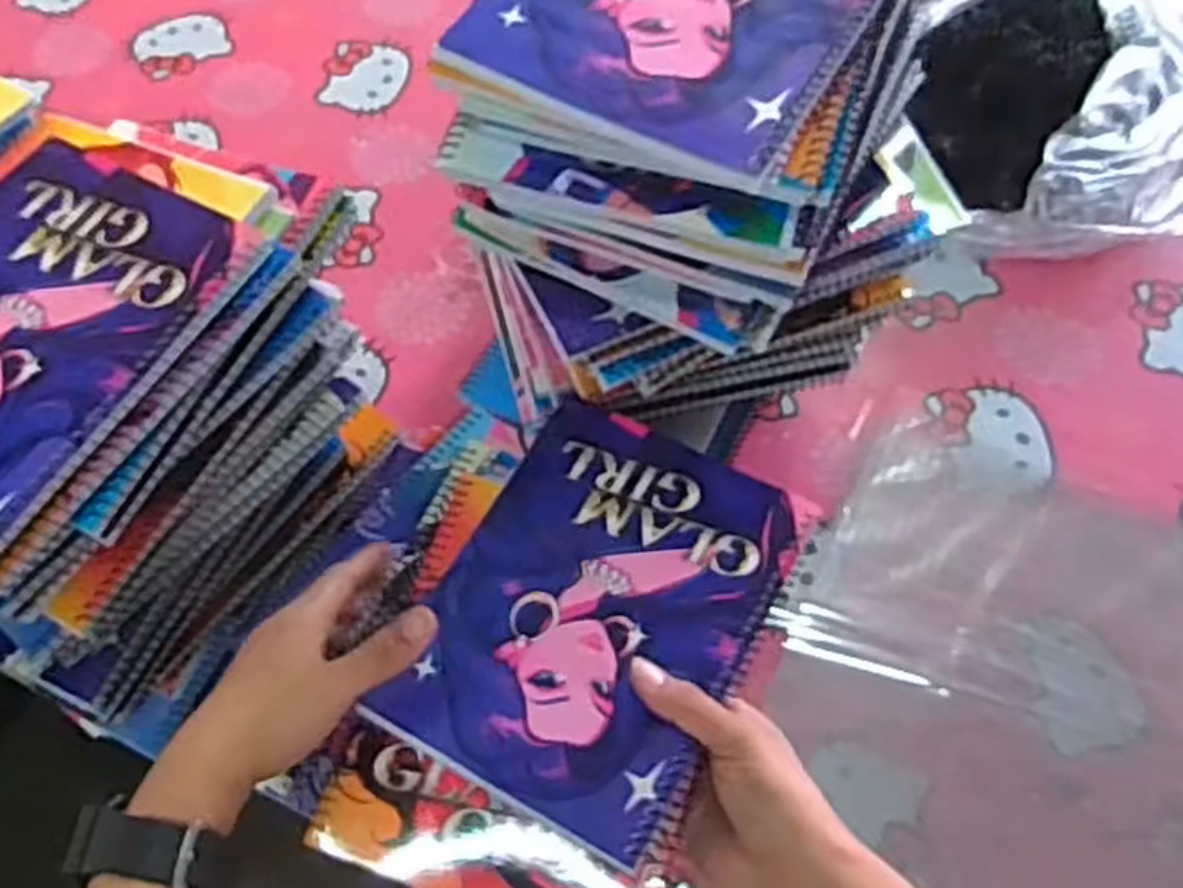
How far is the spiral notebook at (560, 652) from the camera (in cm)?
49.6
